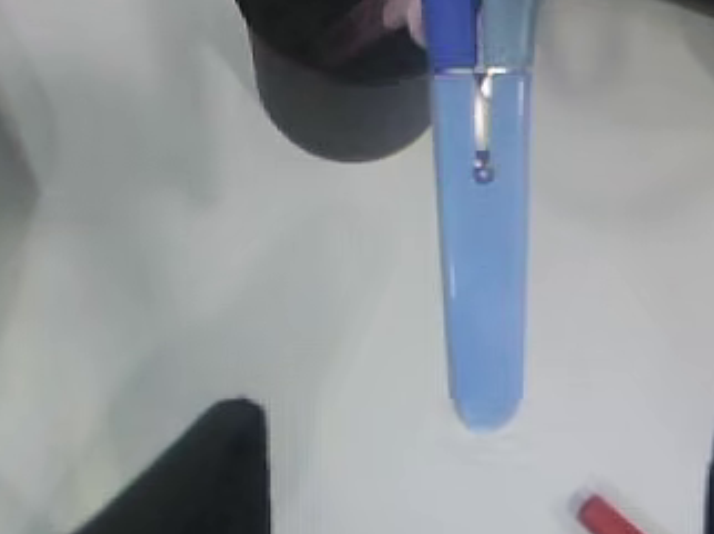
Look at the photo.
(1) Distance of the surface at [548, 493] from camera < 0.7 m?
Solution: Yes.
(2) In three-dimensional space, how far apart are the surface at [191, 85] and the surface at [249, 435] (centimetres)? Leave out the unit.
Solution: 35.8
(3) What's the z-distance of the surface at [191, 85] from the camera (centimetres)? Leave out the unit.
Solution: 45.2
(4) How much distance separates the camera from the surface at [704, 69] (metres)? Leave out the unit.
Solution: 0.460
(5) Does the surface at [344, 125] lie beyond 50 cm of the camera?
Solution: No.
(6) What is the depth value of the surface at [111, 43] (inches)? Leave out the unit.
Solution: 17.8
